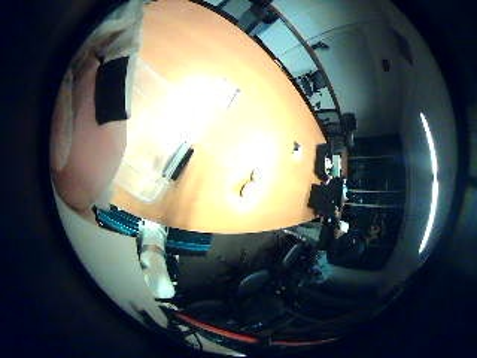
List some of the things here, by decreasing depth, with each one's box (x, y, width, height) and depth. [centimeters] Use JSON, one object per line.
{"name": "black rectangular object", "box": [309, 185, 26, 33], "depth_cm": 98.8}
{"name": "black rectangular object", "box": [171, 148, 23, 32], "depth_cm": 32.9}

